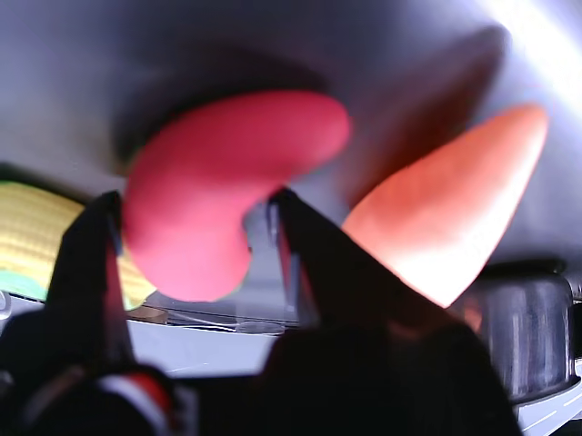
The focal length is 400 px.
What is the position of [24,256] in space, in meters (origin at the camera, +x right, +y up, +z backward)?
(-0.102, -0.014, -0.126)

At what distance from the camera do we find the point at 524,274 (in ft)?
0.782

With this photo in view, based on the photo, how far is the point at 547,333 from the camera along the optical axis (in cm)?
21.7

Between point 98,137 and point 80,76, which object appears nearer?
point 80,76

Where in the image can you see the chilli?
(228,182)

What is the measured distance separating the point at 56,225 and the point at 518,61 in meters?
0.166

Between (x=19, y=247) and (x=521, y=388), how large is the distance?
0.294m

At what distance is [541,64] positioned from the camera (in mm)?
68

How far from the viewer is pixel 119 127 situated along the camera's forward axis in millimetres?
102

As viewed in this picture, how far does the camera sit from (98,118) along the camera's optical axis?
9.6cm

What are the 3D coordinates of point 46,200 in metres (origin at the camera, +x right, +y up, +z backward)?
(-0.098, 0.008, -0.139)

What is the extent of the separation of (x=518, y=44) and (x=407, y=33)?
1.04 inches

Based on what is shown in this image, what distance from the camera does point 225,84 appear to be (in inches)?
3.32

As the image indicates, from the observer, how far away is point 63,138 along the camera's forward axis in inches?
4.11

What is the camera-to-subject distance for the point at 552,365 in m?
0.207

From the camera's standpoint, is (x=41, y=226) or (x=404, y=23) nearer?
(x=404, y=23)

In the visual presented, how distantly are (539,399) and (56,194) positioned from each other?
312 millimetres

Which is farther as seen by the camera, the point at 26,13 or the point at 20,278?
the point at 20,278
